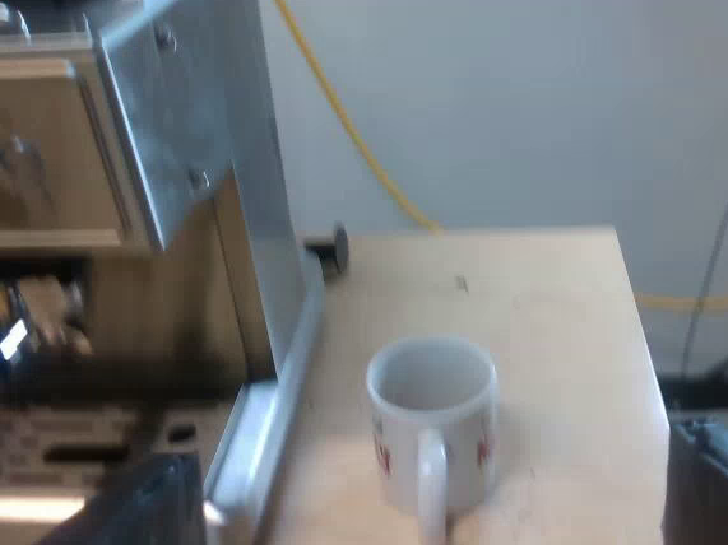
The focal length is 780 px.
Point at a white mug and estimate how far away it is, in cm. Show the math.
Pixel: (431, 385)
Endpoints: (375, 449), (495, 435)
Apparent size = √((495 - 375)² + (449 - 435)²) = 121 px
Actual size ≈ 7.6 cm
Distance = focal length × actual size / apparent size = 780 × 7.6 / 121 = 49.0 cm
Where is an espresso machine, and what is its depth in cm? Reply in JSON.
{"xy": [162, 289], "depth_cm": 51.0}
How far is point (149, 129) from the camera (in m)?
0.355
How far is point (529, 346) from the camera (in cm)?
65.0
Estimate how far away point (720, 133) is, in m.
1.207
